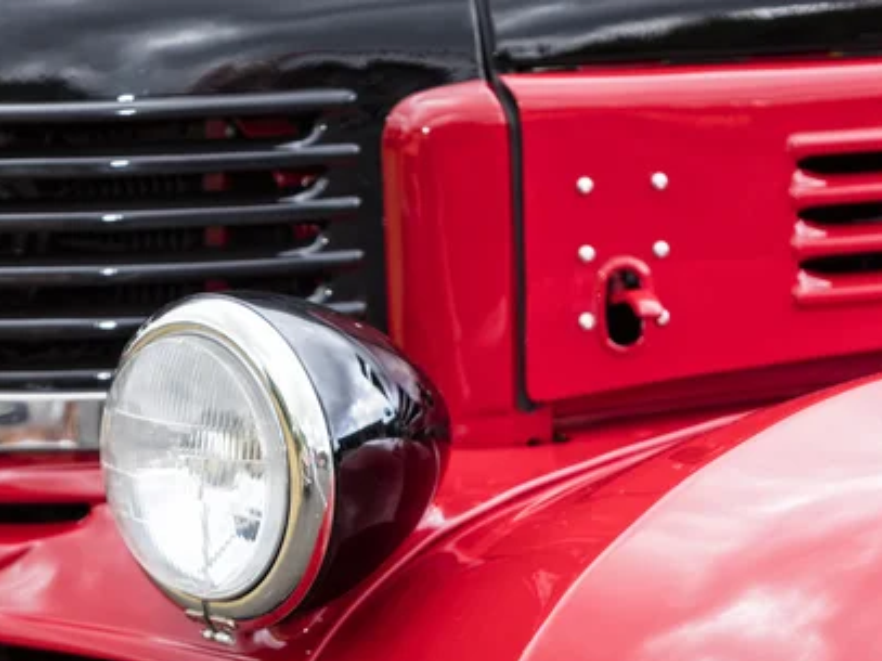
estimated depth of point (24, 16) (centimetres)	193
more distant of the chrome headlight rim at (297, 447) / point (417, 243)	point (417, 243)
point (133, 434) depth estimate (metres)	1.70
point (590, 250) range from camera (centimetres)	196
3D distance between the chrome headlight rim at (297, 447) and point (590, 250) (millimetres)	414
